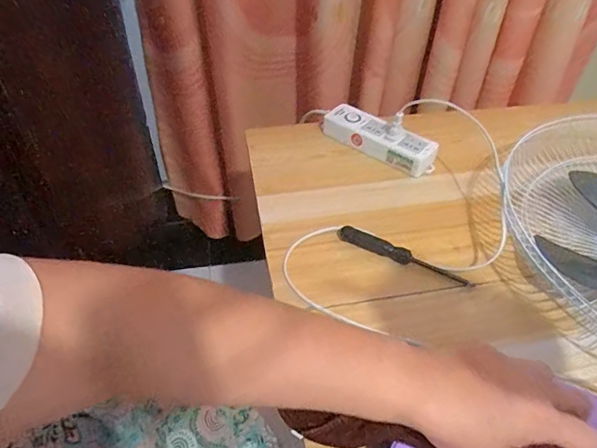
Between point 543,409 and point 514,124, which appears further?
point 514,124

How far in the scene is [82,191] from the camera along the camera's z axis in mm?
1064

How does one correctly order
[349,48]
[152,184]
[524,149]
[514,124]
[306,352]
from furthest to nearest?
[152,184], [349,48], [514,124], [524,149], [306,352]

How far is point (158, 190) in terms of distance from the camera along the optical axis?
3.751 ft

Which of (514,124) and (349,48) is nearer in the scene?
(514,124)

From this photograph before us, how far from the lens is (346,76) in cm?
87.1

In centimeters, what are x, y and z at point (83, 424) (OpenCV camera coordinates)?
(-20.0, 18.6, 40.9)

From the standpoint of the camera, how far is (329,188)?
1.976 feet

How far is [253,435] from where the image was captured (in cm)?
49.4

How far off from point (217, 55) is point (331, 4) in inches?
9.55

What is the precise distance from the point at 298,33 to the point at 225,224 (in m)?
0.52

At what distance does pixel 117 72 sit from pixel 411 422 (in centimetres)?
81.7

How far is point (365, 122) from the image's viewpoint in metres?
0.66

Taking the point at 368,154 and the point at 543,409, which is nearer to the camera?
the point at 543,409

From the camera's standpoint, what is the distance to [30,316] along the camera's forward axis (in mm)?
211

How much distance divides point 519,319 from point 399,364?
0.781 ft

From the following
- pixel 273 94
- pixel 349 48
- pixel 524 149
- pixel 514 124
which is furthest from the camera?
pixel 273 94

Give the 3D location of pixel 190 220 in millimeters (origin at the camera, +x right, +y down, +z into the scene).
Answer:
(-291, -10, 1187)

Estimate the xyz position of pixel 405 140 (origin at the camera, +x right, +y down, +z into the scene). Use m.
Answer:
(0.151, -0.117, 0.618)

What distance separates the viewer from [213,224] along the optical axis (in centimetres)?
117.9

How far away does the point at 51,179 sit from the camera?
1005mm

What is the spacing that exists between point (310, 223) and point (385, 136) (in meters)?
0.18

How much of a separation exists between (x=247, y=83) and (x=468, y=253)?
23.40 inches
